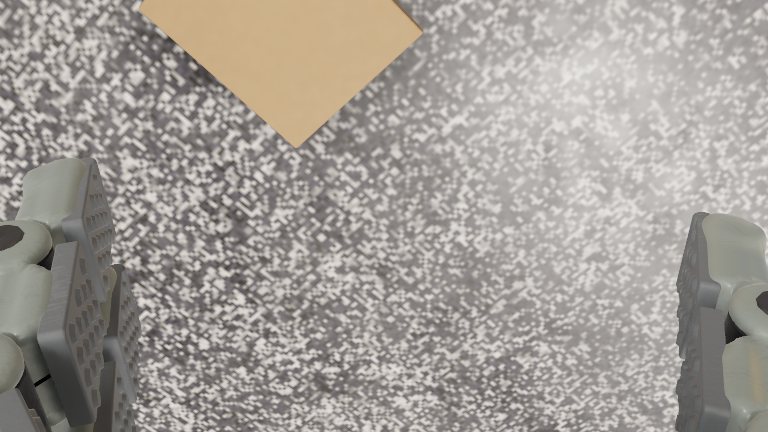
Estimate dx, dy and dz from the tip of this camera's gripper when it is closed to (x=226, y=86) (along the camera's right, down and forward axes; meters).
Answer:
(-0.073, -0.065, 0.159)

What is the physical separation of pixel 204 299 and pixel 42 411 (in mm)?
296

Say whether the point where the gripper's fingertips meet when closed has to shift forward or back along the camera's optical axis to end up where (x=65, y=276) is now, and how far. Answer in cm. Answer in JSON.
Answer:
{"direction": "back", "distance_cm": 4.4}

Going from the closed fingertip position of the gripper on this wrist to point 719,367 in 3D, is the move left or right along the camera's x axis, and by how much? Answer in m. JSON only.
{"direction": "right", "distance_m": 0.046}

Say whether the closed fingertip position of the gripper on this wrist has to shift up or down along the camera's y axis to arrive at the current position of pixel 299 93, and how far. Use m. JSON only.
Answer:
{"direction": "up", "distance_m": 0.061}

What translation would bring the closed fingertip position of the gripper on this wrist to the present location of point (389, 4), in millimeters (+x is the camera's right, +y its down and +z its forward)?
(-1, -92, 129)

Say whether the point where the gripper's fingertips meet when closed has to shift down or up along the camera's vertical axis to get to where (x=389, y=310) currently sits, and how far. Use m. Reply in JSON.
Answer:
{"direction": "down", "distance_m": 0.046}

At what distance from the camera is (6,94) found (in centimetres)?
32.8

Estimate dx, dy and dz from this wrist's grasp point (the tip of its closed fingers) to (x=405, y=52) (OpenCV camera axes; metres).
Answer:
(0.007, -0.083, 0.172)

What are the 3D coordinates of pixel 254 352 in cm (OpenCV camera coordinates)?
(-7.6, 8.0, 40.1)

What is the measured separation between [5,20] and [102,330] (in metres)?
0.257

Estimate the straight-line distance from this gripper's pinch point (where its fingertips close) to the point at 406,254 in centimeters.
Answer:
22.4

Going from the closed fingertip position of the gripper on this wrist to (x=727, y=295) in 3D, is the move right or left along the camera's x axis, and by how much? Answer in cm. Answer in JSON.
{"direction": "right", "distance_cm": 5.6}

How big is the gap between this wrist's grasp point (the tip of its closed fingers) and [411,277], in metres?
0.232

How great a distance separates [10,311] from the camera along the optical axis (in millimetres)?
96

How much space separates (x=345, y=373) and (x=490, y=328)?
0.090 metres

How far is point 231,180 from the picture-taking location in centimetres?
34.9

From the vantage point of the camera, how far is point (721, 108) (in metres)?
0.330

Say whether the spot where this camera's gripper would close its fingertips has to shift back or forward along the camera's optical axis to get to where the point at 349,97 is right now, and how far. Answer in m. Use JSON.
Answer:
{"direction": "forward", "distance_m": 0.155}

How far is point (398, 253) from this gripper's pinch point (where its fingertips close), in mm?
224
